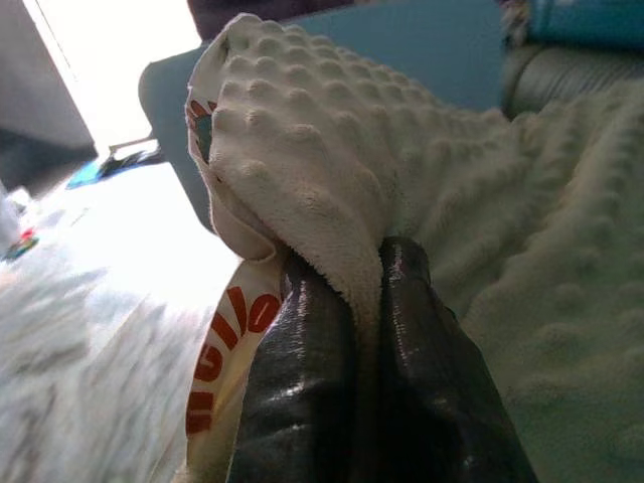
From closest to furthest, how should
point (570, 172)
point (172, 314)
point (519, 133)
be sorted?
point (570, 172) → point (519, 133) → point (172, 314)

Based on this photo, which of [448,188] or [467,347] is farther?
[448,188]

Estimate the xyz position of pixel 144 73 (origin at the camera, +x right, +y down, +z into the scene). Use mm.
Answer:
(-164, -151, 368)

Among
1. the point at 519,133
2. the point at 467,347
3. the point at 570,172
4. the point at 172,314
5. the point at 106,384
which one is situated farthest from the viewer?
the point at 172,314

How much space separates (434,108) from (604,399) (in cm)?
10.4

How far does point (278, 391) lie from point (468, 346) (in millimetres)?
29

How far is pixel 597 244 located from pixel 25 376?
1.229 metres

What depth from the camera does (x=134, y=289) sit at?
1.220 m

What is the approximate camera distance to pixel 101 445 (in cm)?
79.9

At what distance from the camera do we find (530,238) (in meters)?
0.115

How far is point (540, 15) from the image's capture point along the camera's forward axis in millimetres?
985

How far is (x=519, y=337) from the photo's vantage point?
9.2 cm

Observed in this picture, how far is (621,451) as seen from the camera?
0.075 m

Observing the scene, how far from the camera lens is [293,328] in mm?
64

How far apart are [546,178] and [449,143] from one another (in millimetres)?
38

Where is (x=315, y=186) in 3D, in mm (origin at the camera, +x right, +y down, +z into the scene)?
(-2, -11, 85)

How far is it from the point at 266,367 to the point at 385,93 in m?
0.110

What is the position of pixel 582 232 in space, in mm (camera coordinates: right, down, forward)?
(68, -2, 110)

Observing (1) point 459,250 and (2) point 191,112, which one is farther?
(2) point 191,112

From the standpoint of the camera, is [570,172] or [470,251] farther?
[570,172]

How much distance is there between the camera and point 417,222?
109 millimetres

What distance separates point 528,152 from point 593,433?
0.351 ft

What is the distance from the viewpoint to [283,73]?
0.428 ft
